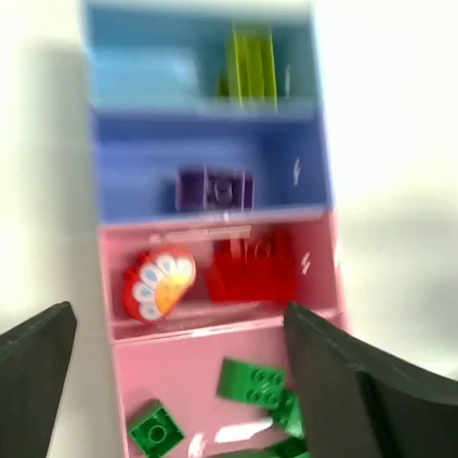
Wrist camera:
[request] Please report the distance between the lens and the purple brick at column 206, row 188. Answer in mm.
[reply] I'd say 309 millimeters.
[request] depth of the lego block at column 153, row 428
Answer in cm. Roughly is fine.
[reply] It's 31 centimeters away.
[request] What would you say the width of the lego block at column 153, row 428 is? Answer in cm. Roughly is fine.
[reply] About 3 centimeters.
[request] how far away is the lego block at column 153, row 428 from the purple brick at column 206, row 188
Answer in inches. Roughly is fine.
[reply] Estimated: 7 inches.
